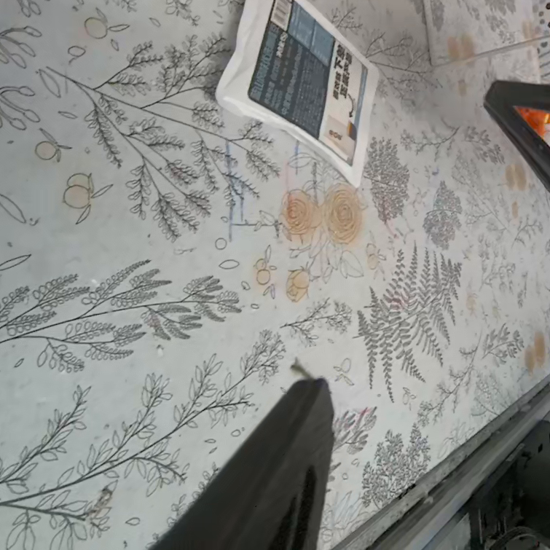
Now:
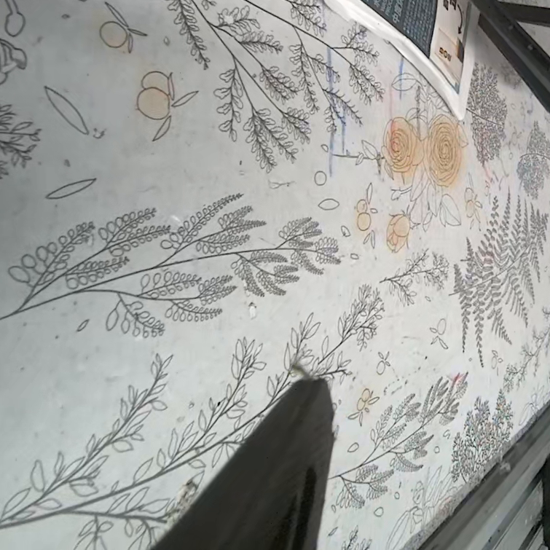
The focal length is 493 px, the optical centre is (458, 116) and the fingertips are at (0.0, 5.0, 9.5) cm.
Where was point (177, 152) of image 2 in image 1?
[95, 231]
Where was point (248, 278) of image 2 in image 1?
[155, 326]
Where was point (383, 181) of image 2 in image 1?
[281, 242]
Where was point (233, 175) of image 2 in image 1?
[143, 245]
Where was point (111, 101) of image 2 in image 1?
[43, 198]
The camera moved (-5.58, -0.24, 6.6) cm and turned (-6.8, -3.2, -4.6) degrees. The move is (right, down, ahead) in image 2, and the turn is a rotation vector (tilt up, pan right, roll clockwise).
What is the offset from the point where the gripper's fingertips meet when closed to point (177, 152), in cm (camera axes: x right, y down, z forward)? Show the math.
Same point in image 1: (95, 231)
Lens distortion: small
Without the rotation = (95, 231) rotated by (6.8, 3.2, 4.6) degrees = (136, 141)
Disparity in x = 136 - 177 = -41 px
Pixels from centre = 136 - 458 = -322 px
Depth = (focal length * move right - pixels from centre * move ahead) / disparity = (493 * (-5.58) - (-322) * 6.6) / (-41) = (-2750.94 - (-2125.2)) / (-41) = -625.74 / (-41) = 15.3 cm
Right of the camera = (x - centre x) * depth / focal length = (177 - 458) * 15.3 / 493 = -8.7 cm
Down from the camera = (y - centre y) * depth / focal length = (152 - 116) * 15.3 / 493 = 1.1 cm
From the fingertips = (right, down, depth) - fingertips = (-8.7, 1.1, 15.3) - (0.0, 5.0, 9.5) = (-8.7, -3.9, 5.8) cm
Is that point where the fingertips would close? no
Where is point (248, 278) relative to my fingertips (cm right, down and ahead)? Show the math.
Same point in image 1: (155, 326)
Lens distortion: small
Without the rotation = (155, 326) rotated by (6.8, 3.2, 4.6) degrees = (190, 233)
Disparity in x = 190 - 248 = -58 px
Pixels from centre = 190 - 458 = -268 px
Depth = (focal length * move right - pixels from centre * move ahead) / disparity = (493 * (-5.58) - (-268) * 6.6) / (-58) = (-2750.94 - (-1768.8)) / (-58) = -982.14 / (-58) = 16.9 cm
Right of the camera ≈ -7.2 cm
Down from the camera ≈ 5.2 cm
From the fingertips = (right, down, depth) - fingertips = (-7.2, 5.2, 16.9) - (0.0, 5.0, 9.5) = (-7.2, 0.2, 7.4) cm
Is that point where the fingertips would close? no
